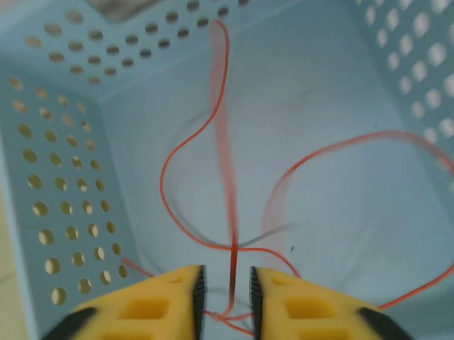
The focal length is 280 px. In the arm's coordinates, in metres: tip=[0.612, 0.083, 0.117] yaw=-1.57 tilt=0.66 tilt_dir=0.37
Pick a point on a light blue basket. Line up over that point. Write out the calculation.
Light blue basket: at (101, 95)
Going straight down, the gripper lands at: (266, 248)
Gap right in the image ≈ -0.120 m
Gap up in the image ≈ 0.110 m
Image right, in the arm's axes = (cos(yaw), sin(yaw)) = (cos(-1.57), sin(-1.57)) = (0.001, -1.000)
Image up, in the arm's axes = (-sin(yaw), cos(yaw)) = (1.000, 0.001)
Move = gap right · image right + gap up · image up = -0.120 · (0.001, -1.000) + 0.110 · (1.000, 0.001) = (0.110, 0.120) m
Goal = tip + move = (0.612, 0.083) + (0.110, 0.120) = (0.722, 0.203) m
Length of the move = √(0.110² + 0.120²) = 0.163 m
Already lined up (within 0.02 m)? 0.163 ≥ 0.02, so no
